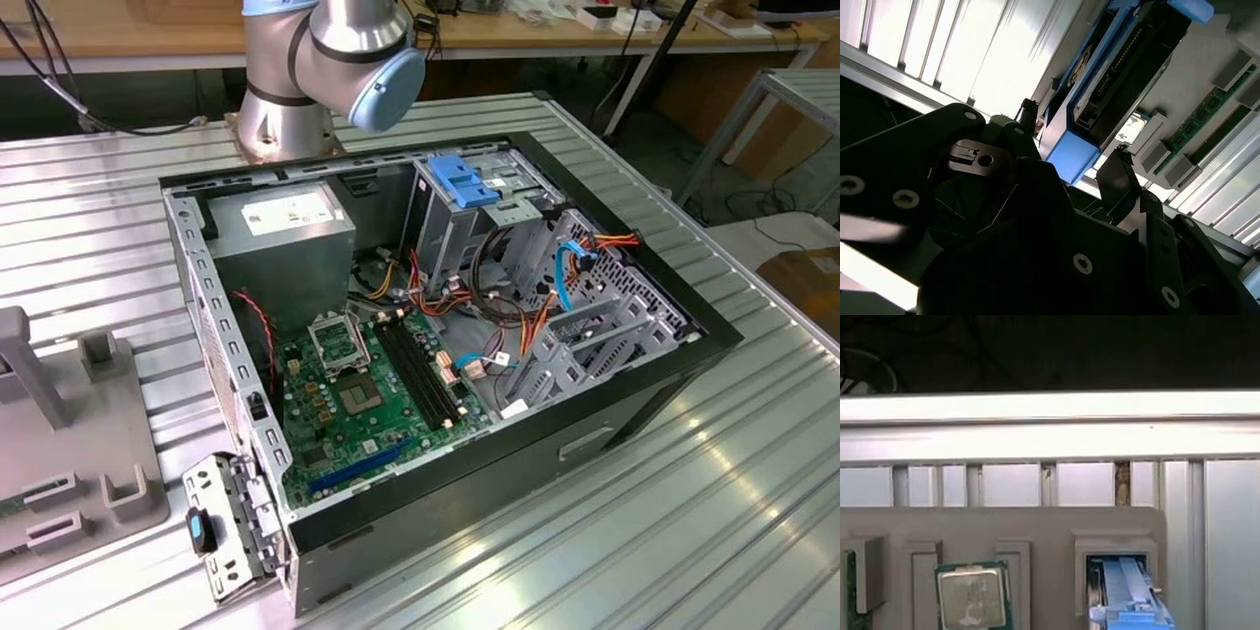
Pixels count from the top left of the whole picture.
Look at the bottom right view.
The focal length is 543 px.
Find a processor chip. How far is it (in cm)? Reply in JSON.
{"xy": [973, 597], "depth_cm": 27.2}
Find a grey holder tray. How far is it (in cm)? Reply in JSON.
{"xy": [891, 541], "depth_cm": 28.1}
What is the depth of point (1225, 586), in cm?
29.6
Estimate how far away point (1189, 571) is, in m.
0.295
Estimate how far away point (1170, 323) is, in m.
1.100
